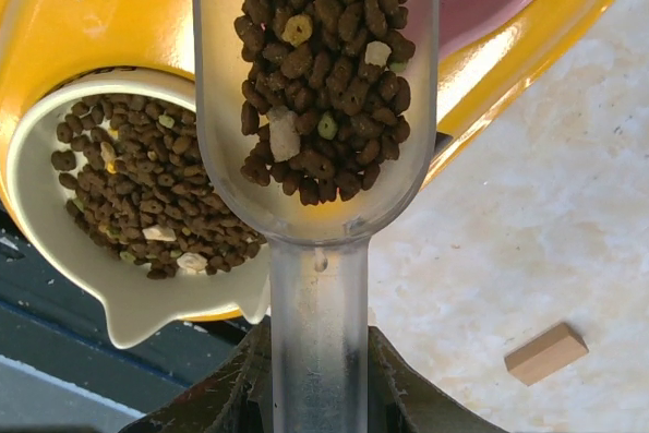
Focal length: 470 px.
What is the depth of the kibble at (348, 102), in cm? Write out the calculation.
Physical size: about 3.7 cm
Opposite edges: (244, 102), (409, 102)
Apparent size = 409 - 244 = 165 px
Depth = focal length * physical size / apparent size = 470 * 3.7 / 165 = 10.5 cm
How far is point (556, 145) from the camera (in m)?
0.243
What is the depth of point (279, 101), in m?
0.105
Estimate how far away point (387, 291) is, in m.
0.309
